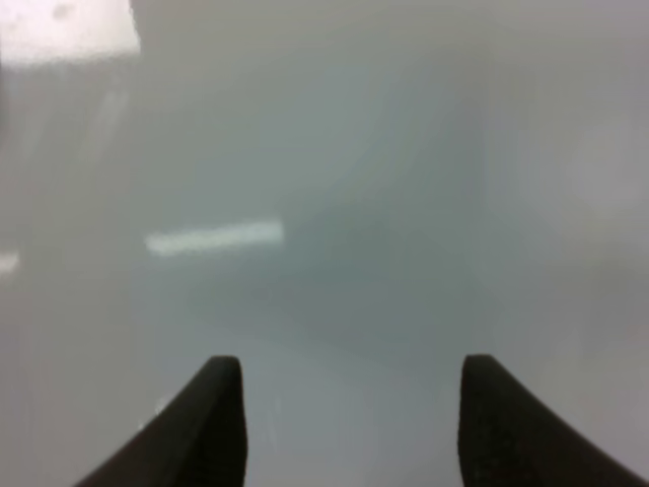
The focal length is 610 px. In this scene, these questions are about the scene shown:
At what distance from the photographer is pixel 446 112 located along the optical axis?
0.840 meters

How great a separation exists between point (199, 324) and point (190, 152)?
239mm

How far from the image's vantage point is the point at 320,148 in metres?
0.838

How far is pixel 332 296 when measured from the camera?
86.6 centimetres

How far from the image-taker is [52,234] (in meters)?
0.837

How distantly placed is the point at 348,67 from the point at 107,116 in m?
0.328

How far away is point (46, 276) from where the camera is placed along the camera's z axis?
2.768 feet

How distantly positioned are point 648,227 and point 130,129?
733 mm

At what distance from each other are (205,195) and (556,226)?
0.494m

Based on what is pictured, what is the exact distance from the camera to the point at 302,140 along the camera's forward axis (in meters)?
0.836

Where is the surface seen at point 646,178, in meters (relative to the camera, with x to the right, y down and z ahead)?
(0.454, -0.097, 0.864)

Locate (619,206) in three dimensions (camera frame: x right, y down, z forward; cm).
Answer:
(41.8, -5.8, 86.9)

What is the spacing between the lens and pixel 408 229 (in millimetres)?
859

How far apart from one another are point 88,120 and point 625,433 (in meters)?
0.889

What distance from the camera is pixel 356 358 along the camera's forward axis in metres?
0.881

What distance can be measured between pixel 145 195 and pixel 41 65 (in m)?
0.212

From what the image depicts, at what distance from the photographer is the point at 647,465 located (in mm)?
933

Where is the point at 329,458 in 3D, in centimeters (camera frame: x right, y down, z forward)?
(1.0, 30.8, 89.9)
